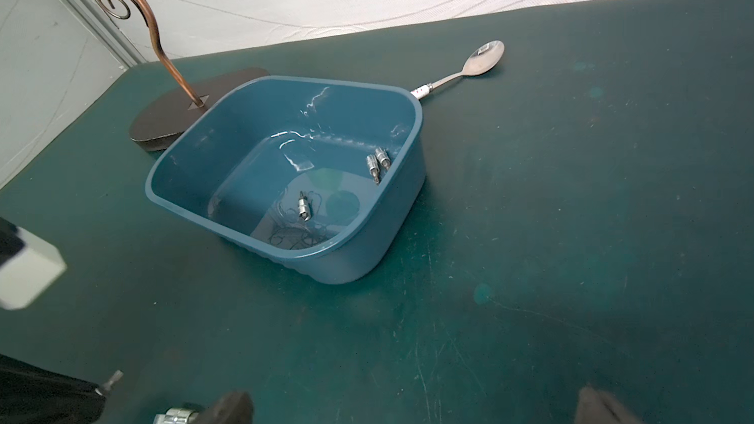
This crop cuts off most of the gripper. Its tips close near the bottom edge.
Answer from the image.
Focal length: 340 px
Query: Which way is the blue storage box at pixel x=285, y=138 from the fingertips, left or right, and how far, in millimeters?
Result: For the fingers to line up with the blue storage box at pixel x=285, y=138, the hand should shift 140 millimeters to the left.
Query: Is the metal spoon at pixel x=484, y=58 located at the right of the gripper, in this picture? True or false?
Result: True
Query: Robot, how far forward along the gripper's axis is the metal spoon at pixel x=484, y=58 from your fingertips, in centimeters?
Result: The axial distance from the jaws to the metal spoon at pixel x=484, y=58 is 36.4 centimeters.
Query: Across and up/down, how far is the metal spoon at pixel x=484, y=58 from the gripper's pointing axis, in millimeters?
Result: The sideways and vertical offset from the gripper's axis to the metal spoon at pixel x=484, y=58 is 89 millimeters to the right and 69 millimeters up.
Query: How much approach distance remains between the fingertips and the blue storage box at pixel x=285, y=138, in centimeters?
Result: Along the tool axis, the blue storage box at pixel x=285, y=138 sits beyond the tool tip by 32.9 centimeters.
